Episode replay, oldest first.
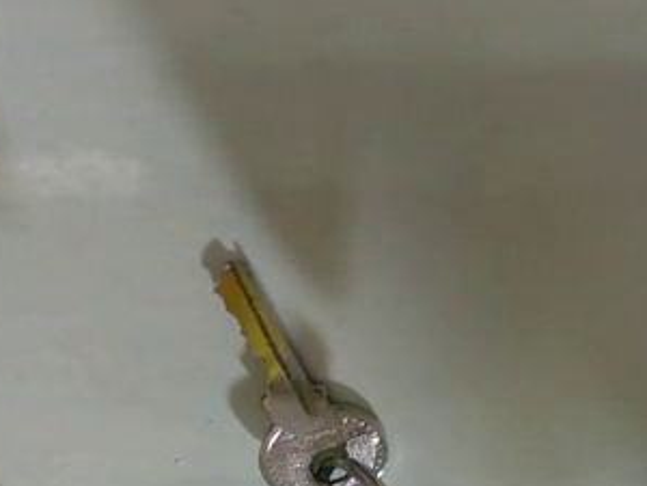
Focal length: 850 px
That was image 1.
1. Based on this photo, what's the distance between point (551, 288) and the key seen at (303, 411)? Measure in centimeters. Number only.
3.2
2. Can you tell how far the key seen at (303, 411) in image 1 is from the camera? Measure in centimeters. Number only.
10.0
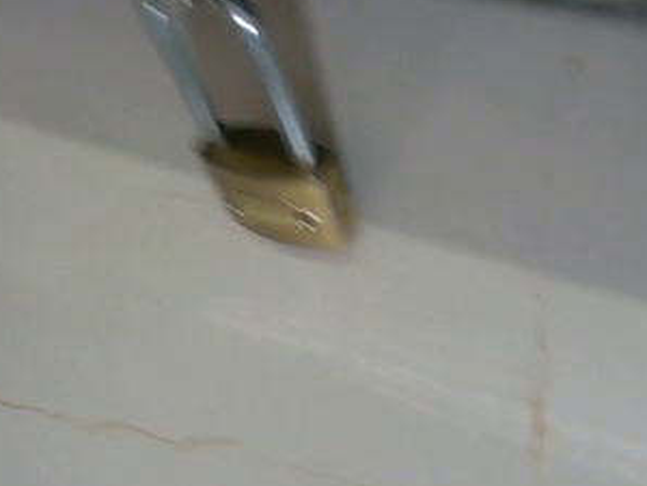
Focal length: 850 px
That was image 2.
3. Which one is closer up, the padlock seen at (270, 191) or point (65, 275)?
padlock seen at (270, 191)
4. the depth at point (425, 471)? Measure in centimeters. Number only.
19.5
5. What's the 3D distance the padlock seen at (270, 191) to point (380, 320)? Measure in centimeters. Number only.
4.2
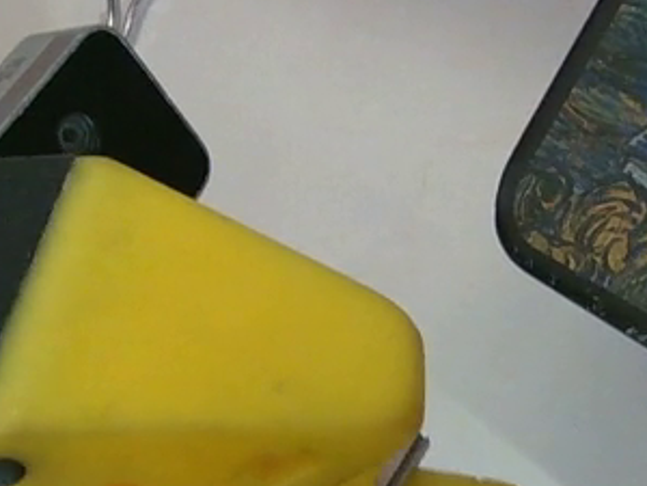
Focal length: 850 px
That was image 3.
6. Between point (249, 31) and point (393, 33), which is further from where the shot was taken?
point (249, 31)
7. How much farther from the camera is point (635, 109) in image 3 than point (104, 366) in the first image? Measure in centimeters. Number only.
3.9
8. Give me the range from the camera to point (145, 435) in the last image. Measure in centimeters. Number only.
6.6
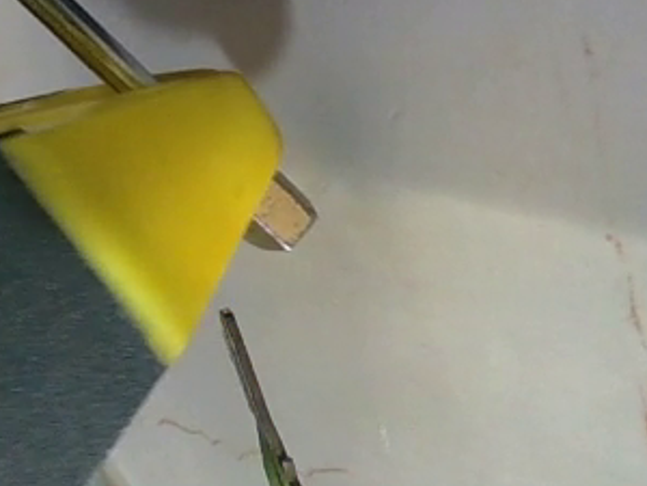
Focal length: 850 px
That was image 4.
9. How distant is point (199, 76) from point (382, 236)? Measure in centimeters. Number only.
4.3
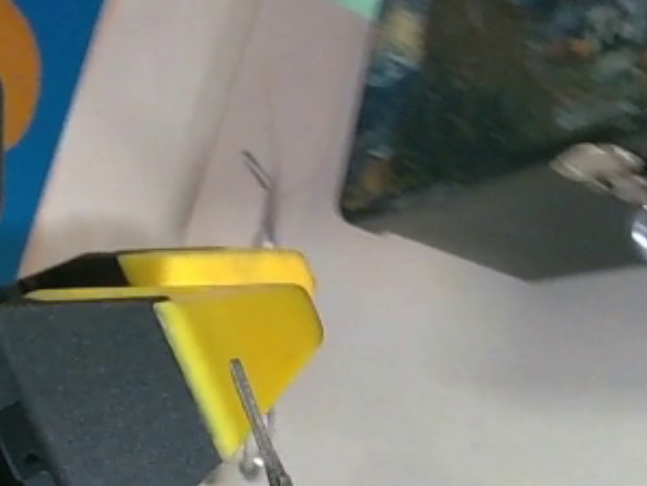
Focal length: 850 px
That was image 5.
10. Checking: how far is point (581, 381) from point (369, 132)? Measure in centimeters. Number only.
11.4
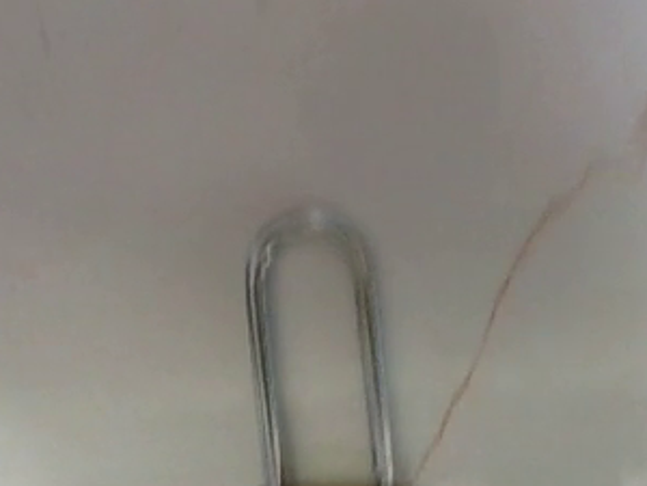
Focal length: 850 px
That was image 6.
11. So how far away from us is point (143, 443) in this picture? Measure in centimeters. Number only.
17.0
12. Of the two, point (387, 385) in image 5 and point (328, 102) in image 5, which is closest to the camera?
point (387, 385) in image 5
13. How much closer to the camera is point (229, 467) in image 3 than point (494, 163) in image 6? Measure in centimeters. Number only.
8.1
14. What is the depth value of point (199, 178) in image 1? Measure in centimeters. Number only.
8.9
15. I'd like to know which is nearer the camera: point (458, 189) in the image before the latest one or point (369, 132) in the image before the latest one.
point (458, 189) in the image before the latest one
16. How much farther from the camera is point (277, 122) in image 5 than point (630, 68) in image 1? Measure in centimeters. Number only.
57.9
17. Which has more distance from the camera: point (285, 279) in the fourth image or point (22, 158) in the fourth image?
point (285, 279) in the fourth image
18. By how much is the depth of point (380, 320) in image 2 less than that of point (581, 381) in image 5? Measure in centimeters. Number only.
10.2
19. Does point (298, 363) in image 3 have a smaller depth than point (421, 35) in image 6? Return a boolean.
True
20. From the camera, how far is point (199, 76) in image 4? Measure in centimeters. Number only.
12.5
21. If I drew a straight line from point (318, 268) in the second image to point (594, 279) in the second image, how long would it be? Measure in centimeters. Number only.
6.2
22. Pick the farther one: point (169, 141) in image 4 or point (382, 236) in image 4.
point (382, 236) in image 4
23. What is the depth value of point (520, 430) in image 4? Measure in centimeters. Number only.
13.1
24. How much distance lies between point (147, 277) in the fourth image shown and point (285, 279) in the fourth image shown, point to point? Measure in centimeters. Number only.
7.2
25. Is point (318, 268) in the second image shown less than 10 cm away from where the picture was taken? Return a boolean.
False
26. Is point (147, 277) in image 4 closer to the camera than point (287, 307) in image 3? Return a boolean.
False
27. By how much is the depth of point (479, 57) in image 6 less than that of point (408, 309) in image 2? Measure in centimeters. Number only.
4.1
